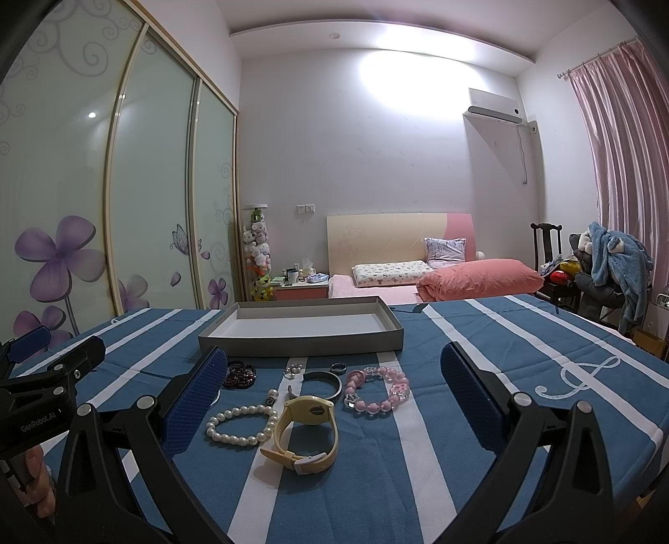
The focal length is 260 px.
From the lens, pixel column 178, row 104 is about 1.22 metres away.
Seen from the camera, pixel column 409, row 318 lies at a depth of 0.50 metres.
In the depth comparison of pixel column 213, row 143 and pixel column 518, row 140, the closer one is pixel column 213, row 143.
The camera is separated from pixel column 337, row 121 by 2.23 metres.
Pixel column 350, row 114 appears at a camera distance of 2.22 metres.
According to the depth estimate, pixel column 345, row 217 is 2.32 metres from the camera.
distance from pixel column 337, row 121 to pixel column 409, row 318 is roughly 2.34 metres
